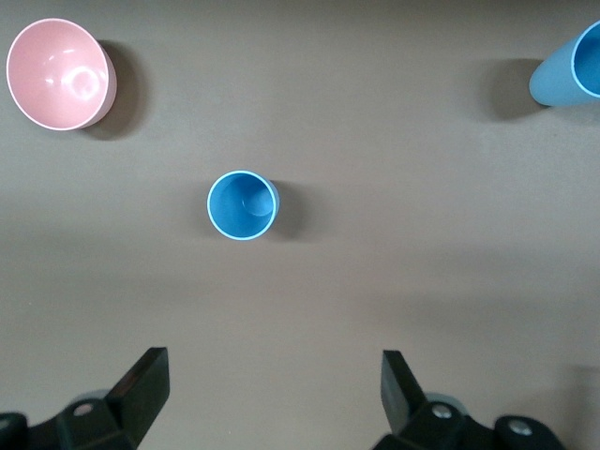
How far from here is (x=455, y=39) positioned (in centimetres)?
46.2

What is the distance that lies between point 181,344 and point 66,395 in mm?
223

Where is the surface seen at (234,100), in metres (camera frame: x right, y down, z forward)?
(-0.092, -0.172, 0.495)

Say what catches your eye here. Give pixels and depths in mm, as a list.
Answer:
- pink bowl [58, 72]: 494 mm

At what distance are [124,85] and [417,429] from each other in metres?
0.555

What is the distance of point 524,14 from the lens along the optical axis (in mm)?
452

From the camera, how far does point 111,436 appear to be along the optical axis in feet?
0.297

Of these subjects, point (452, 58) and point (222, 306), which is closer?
point (452, 58)

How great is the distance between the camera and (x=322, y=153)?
1.630ft

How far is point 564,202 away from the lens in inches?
18.94

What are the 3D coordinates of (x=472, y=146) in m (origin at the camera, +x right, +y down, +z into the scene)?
(0.226, -0.106, 0.480)

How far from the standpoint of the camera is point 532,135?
18.59 inches

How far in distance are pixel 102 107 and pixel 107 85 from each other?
0.092 feet

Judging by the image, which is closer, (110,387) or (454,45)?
(454,45)

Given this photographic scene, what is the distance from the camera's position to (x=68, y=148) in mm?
524

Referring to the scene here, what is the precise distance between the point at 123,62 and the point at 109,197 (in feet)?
0.627

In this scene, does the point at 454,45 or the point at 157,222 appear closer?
the point at 454,45

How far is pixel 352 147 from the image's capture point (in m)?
0.492
